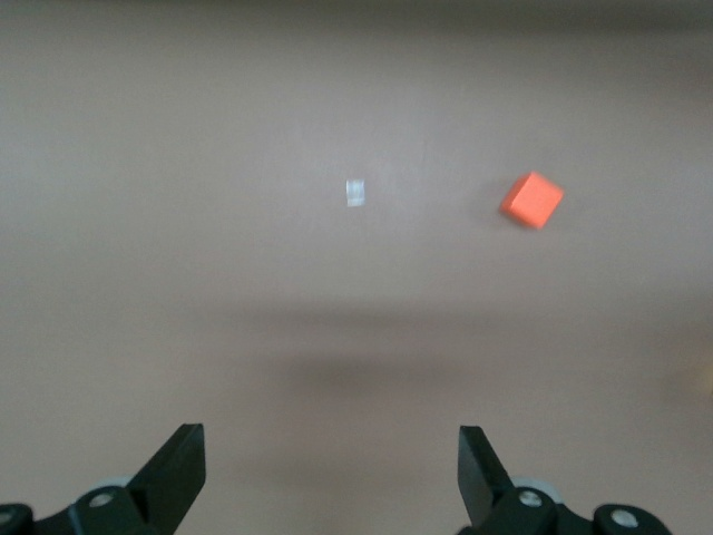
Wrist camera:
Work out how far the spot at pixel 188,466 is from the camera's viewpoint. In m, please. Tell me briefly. In this image, the depth of the spot at pixel 188,466 is roughly 0.136 meters.
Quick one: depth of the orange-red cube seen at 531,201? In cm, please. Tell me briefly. In this image, the depth of the orange-red cube seen at 531,201 is roughly 53.5 centimeters.
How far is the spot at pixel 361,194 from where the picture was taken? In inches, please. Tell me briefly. Looking through the camera, the spot at pixel 361,194 is about 23.2 inches away.
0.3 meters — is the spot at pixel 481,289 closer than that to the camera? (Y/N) N
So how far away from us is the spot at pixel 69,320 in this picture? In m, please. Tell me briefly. In this image, the depth of the spot at pixel 69,320 is roughly 0.621 meters.
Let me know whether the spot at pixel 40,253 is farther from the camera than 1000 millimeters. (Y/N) N
